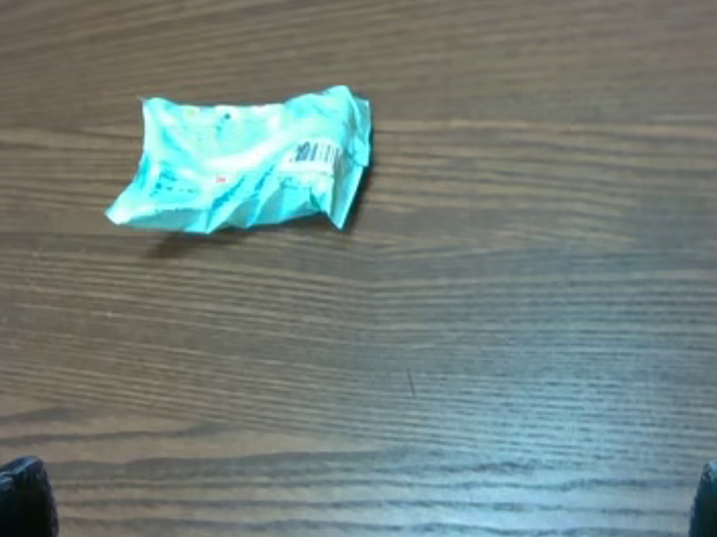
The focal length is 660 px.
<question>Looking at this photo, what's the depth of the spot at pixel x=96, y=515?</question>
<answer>27.3 cm</answer>
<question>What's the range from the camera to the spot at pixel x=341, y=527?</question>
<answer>24.8 cm</answer>
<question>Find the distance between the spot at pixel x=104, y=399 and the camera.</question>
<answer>29.8 cm</answer>
